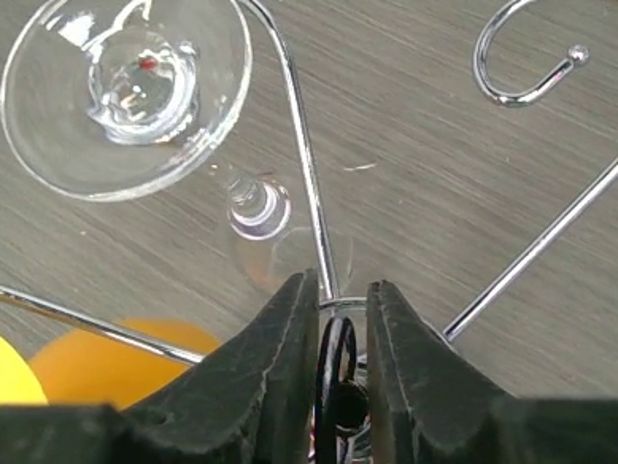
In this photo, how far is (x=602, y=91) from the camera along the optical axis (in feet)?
1.730

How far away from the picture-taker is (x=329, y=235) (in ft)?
1.702

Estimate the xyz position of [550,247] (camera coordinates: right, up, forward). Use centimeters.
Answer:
(17.6, -1.1, 49.2)

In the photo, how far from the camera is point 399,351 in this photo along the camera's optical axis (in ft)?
0.330

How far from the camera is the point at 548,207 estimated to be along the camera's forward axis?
1.649 feet

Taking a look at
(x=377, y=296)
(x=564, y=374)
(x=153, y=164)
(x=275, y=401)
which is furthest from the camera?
(x=564, y=374)

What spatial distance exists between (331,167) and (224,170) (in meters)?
0.085

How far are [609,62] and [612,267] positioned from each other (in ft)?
0.565

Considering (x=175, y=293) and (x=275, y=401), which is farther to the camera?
(x=175, y=293)

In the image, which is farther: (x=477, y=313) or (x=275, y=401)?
(x=477, y=313)

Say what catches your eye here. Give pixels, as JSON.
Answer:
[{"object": "clear glass", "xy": [126, 80]}]

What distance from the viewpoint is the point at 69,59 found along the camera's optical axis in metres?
0.184

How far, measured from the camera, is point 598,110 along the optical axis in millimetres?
523

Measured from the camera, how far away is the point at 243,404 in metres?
0.082

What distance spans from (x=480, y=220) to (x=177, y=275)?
0.758 feet

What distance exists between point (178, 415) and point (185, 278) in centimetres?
45.2

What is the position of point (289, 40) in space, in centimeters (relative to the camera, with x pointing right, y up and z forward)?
(-1.6, 16.2, 58.1)

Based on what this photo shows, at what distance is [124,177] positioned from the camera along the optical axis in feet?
0.574
